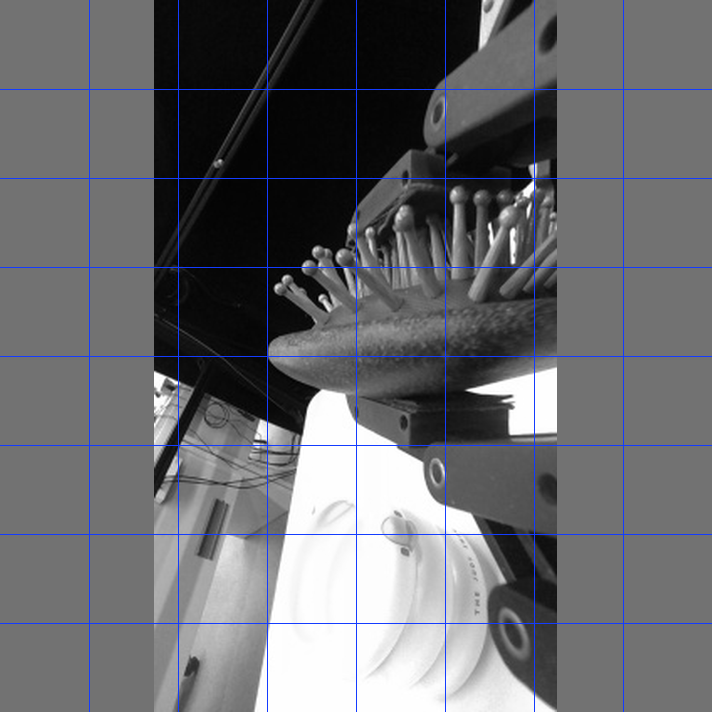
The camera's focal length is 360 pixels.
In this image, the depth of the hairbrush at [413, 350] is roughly 2.8 inches.
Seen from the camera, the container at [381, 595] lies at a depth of 7.2 inches.
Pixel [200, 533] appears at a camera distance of 52.5 inches.
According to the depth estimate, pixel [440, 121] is 2.8 inches from the camera.
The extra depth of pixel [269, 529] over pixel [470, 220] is 68.1 inches.
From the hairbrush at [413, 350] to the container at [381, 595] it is 6.5 inches.
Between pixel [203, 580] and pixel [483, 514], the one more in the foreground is pixel [483, 514].
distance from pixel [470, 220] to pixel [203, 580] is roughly 60.4 inches
